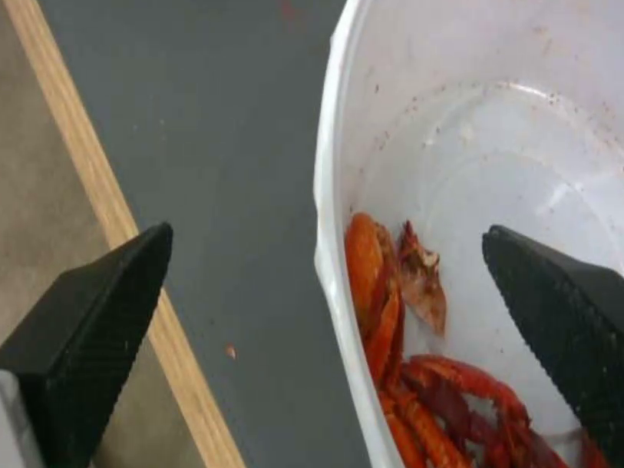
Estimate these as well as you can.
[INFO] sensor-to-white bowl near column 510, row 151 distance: 21.3 cm.
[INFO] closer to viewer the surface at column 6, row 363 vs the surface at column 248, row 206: The surface at column 6, row 363.
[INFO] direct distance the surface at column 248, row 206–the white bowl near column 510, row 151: 14.8 cm.
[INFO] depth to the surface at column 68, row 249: 93.1 cm.
